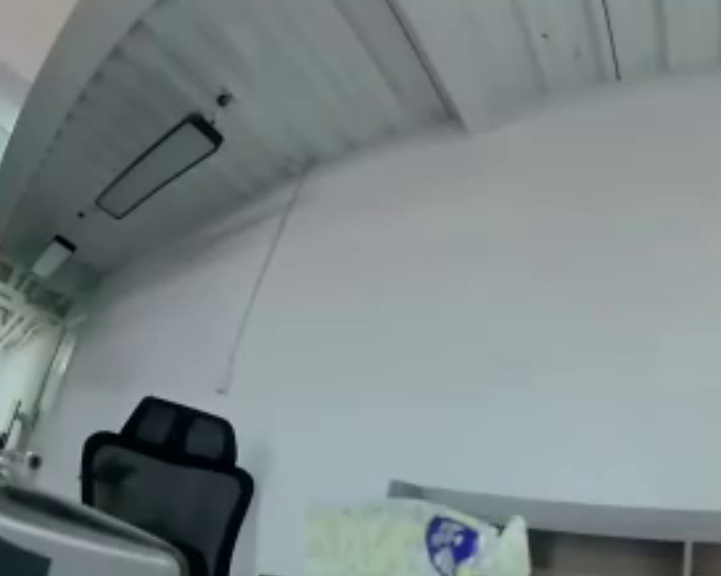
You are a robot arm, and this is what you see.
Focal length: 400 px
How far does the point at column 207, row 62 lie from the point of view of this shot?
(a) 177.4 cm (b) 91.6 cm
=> a
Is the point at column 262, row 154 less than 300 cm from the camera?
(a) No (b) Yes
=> b
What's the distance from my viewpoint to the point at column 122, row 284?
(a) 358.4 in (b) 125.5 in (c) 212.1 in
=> b
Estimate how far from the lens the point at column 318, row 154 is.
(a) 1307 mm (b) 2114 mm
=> b
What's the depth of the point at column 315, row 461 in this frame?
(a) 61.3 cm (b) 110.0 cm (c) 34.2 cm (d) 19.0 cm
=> b
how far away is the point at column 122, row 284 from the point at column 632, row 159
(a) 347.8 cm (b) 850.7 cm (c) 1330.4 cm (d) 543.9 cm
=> a
